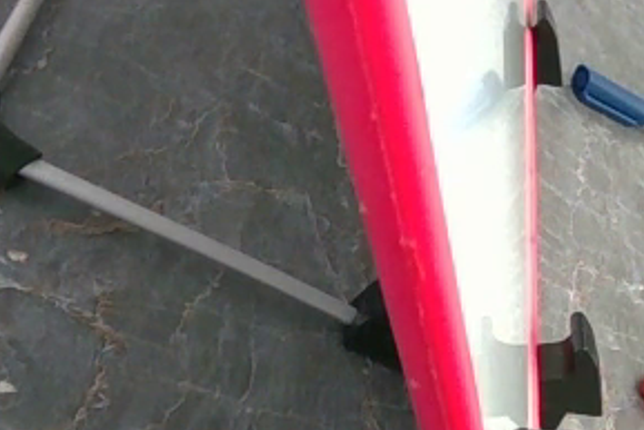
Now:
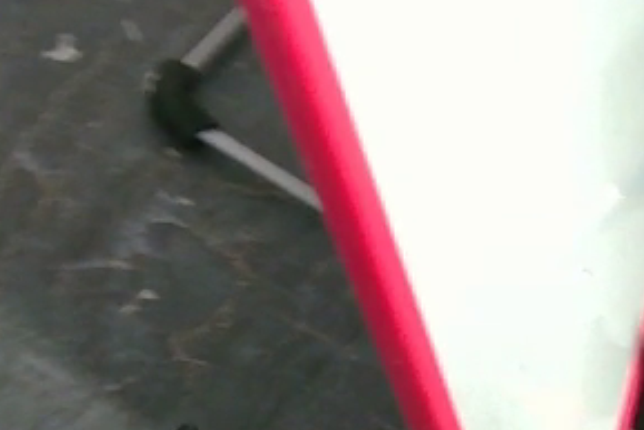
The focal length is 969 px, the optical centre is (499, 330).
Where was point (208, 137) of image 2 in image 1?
[31, 170]
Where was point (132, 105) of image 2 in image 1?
out of view
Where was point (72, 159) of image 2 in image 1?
out of view
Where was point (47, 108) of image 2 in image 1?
out of view
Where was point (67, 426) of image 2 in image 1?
out of view
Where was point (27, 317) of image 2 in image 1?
out of view
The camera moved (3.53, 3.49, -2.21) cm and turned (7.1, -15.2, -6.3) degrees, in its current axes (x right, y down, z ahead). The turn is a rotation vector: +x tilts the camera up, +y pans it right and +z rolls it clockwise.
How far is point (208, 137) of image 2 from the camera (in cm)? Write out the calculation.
Same point in image 1: (31, 170)
Lens distortion: small
Without the rotation = (31, 170) rotated by (-7.1, 15.2, 6.3) degrees = (334, 268)
Parallax in y = 268 − 137 = 131 px
Pixels from centre = 268 − 330 = -62 px
Depth = (focal length × move down − pixels from centre × move ahead) ÷ parallax = (969 × 3.49 − (-62) × (-2.21)) ÷ 131 = (3381.81 − 137.02) ÷ 131 = 3244.79 ÷ 131 = 24.8 cm
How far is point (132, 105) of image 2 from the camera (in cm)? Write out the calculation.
Same point in image 1: out of view, so can't triangulate
Depth by eye ≈ 25.0 cm
